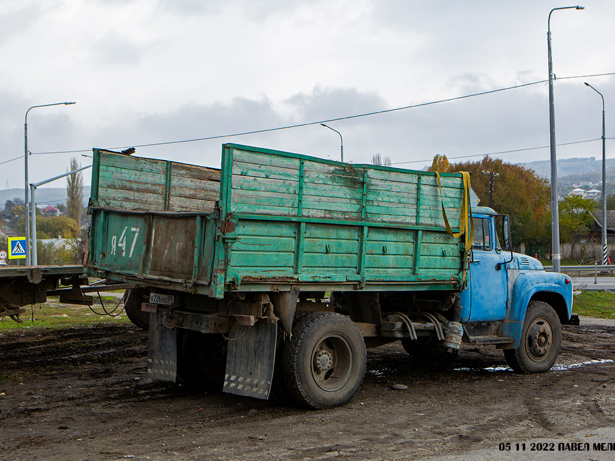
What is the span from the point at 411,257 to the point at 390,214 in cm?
65

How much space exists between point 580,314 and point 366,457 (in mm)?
15465

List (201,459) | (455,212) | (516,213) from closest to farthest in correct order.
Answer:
(201,459) < (455,212) < (516,213)

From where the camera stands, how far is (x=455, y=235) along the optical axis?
807 centimetres

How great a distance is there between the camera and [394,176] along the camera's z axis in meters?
7.42

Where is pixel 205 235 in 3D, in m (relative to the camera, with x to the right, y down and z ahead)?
(-1.01, 0.05, 6.15)

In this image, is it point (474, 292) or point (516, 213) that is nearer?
point (474, 292)

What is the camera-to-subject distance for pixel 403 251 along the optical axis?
24.7 ft

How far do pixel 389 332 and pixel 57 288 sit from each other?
4956mm

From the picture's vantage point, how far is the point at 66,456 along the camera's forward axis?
16.8ft

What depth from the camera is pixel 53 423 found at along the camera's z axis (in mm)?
6196

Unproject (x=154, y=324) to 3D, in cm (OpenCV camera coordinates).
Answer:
(-183, 113, 750)

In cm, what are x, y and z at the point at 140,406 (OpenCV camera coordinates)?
(-184, 195, 690)

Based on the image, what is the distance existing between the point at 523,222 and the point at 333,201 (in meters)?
47.1

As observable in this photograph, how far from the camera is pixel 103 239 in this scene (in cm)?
751

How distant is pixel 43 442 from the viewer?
5.52 m

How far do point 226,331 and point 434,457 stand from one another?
264cm

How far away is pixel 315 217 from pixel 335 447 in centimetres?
243

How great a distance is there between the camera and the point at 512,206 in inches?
1987

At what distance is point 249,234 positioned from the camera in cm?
619

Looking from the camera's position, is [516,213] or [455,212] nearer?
[455,212]

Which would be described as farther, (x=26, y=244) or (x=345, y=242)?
(x=26, y=244)

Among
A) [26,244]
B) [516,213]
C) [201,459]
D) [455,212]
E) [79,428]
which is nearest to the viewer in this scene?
[201,459]
